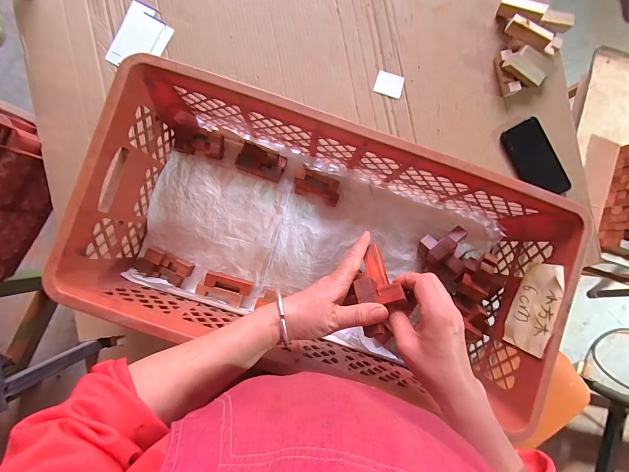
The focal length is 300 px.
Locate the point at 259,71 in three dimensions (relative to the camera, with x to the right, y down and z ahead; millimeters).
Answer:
(-104, -314, 571)

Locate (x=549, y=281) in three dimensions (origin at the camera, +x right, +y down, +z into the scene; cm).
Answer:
(33.1, 6.4, 41.9)

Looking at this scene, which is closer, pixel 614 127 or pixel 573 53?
pixel 614 127

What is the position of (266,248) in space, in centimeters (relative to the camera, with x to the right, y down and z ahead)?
(-8.4, 2.2, 52.6)

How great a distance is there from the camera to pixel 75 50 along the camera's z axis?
53.2 cm

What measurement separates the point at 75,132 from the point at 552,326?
0.810 m

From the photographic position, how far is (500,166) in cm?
58.1

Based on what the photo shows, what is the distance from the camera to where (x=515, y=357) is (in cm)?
44.0

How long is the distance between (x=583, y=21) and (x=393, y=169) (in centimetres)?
181.0

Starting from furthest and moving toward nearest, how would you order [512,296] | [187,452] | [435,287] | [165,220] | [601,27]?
[601,27]
[165,220]
[512,296]
[435,287]
[187,452]

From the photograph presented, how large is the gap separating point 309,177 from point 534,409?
18.30 inches

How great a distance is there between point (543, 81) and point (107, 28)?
2.708ft

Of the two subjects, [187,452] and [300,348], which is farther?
[300,348]

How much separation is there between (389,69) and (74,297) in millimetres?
632

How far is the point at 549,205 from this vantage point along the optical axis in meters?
0.409

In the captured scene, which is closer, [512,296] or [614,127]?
[512,296]

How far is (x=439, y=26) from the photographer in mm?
591

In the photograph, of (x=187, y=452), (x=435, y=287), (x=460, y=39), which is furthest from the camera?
(x=460, y=39)

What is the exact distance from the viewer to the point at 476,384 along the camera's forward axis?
1.059 ft

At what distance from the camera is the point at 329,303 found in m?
0.346

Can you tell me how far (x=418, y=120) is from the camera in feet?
1.910

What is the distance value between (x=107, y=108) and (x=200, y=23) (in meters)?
0.308

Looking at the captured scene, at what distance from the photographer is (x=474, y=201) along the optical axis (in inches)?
18.90
